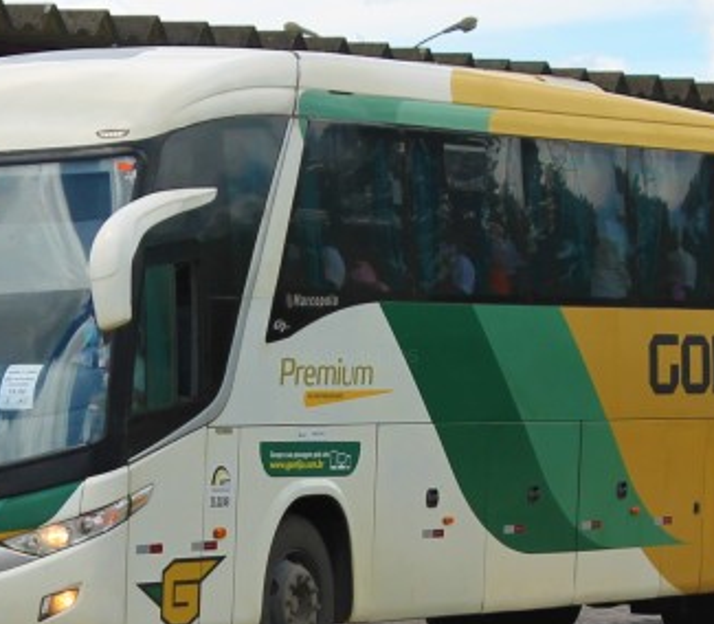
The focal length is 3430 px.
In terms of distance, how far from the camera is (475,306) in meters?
20.4

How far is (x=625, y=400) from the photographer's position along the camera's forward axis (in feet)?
71.8

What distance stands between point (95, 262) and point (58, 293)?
84 centimetres

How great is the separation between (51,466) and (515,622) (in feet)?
24.0

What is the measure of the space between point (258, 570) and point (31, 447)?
1649mm

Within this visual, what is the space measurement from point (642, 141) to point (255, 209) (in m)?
4.80

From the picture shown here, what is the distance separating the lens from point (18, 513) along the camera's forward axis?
1696 cm

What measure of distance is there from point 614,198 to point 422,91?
232 cm

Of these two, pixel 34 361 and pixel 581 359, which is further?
pixel 581 359

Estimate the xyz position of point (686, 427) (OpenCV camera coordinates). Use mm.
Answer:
(2164, 757, 22566)

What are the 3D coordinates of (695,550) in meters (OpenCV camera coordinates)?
(2.22, 1.56, 22.53)

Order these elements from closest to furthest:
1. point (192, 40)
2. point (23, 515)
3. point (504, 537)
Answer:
point (23, 515) < point (504, 537) < point (192, 40)

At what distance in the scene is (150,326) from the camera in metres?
17.5

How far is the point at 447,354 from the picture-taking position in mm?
20021

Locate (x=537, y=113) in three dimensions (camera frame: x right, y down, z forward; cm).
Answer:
(111, -123, 2125)

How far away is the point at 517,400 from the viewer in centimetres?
2073

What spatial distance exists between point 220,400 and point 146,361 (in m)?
0.67

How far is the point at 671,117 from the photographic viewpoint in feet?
74.9

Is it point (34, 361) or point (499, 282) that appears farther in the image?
point (499, 282)

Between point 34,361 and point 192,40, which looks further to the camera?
point 192,40

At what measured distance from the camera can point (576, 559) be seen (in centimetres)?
2127

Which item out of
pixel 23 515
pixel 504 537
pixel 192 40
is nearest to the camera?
pixel 23 515

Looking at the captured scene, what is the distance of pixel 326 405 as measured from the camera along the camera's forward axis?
18.9 m
